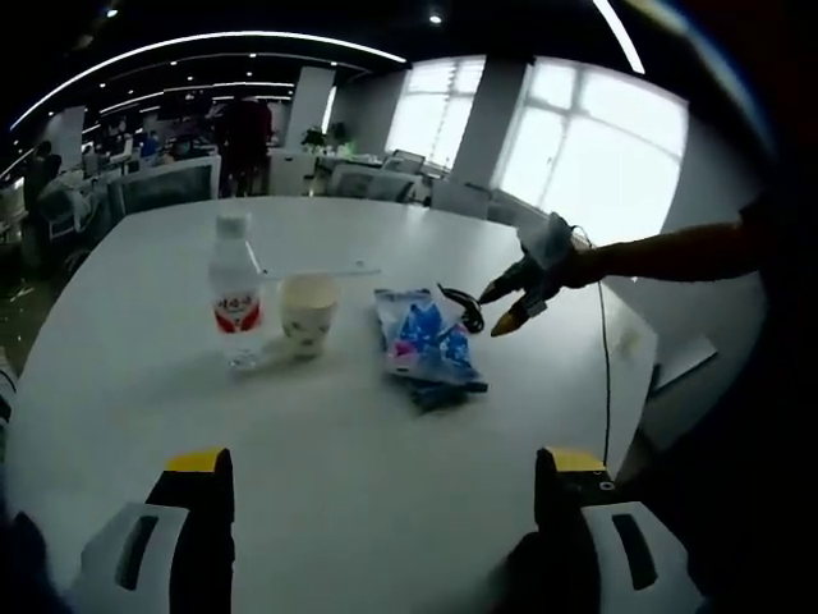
Could you tell me how long the paper cup is in the real world?
=> 10.1 cm
Checking: how far is the paper cup from my camera right now?
=> 30.2 cm
